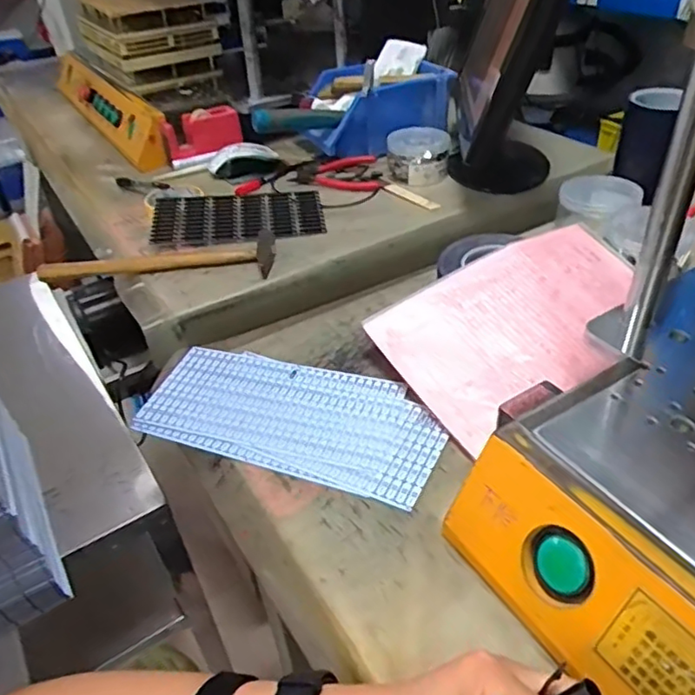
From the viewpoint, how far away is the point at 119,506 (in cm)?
61.8

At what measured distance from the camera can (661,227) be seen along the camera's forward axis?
448mm

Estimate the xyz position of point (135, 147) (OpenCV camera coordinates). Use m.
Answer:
(-0.376, -0.356, 1.073)

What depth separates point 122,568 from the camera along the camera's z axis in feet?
2.094

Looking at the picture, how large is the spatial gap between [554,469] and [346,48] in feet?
3.281

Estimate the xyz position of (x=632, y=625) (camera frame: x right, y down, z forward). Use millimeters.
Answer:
(160, 156, 339)

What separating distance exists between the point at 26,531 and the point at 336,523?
0.245m

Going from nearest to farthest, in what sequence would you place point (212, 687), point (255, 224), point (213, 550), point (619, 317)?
point (212, 687) → point (619, 317) → point (255, 224) → point (213, 550)

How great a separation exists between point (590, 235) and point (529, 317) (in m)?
0.167

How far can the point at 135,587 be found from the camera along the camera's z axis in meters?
0.658

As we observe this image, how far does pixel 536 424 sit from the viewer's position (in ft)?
1.389

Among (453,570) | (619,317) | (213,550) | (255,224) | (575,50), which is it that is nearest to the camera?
(453,570)

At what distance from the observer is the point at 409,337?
595mm

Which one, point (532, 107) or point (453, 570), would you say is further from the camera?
point (532, 107)

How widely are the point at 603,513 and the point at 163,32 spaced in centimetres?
113.3

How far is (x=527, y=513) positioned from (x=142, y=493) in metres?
0.411

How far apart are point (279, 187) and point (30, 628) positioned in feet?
2.234

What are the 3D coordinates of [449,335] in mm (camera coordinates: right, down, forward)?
(99, -11, 584)

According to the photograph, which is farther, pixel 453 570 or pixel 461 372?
pixel 461 372

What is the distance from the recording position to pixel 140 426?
562 mm

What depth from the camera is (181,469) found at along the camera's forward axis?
115.0 centimetres

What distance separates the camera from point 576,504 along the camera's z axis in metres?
0.369

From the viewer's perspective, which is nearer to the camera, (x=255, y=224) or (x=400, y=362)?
(x=400, y=362)
